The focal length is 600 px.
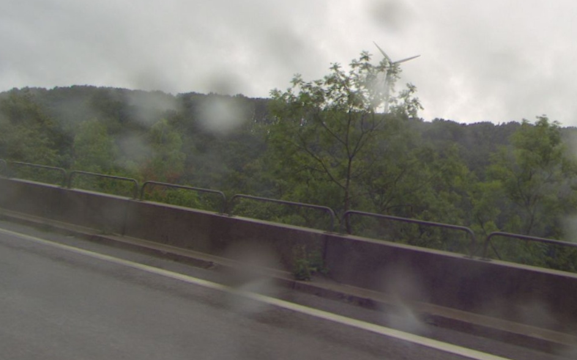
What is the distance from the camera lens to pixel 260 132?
17176mm

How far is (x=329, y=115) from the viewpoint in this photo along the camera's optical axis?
1668 cm

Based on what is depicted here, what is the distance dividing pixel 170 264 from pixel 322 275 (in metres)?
2.59

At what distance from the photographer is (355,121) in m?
17.0

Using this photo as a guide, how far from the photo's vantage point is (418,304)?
8.23 meters

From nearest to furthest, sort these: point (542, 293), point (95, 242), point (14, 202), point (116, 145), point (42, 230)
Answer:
point (542, 293)
point (95, 242)
point (42, 230)
point (14, 202)
point (116, 145)

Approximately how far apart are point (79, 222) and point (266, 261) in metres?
5.28

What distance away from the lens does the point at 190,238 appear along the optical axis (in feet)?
38.1

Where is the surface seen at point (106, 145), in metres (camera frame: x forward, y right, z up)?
(29.65, -8.03, 1.47)

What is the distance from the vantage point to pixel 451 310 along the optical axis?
26.2ft

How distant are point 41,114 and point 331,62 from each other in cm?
2288

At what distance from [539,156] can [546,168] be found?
4.30ft

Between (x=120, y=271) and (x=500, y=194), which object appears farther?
(x=500, y=194)

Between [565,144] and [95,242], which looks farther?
[565,144]

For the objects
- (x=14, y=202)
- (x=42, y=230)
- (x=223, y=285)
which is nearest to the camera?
(x=223, y=285)

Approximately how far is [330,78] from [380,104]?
1.40 metres

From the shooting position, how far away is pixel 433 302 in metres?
8.25

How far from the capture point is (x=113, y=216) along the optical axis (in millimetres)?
13069

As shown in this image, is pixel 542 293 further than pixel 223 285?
No

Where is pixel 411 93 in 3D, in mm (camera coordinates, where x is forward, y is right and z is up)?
(16186, 3335, 2283)

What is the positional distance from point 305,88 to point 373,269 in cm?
829

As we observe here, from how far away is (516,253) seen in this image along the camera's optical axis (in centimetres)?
1620

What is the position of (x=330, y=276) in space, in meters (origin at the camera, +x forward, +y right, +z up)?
(9.39, 0.66, -1.44)
